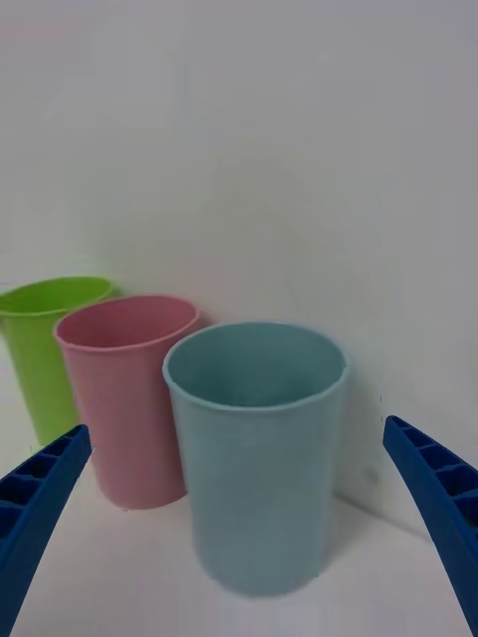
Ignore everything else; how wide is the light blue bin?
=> about 14.3 centimetres
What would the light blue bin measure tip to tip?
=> about 26.6 centimetres
